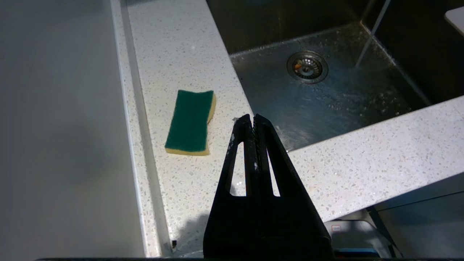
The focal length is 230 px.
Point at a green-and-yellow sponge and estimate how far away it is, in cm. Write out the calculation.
Position in the image: (191, 121)
Edge pixels: (172, 119), (208, 124)
Apparent size = √((208 - 172)² + (124 - 119)²) = 36 px
Physical size ≈ 5.9 cm
Distance = focal length × physical size / apparent size = 230 × 5.9 / 36 = 37.7 cm
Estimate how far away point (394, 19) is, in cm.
61.9
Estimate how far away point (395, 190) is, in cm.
29.8
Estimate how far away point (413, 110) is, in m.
0.583
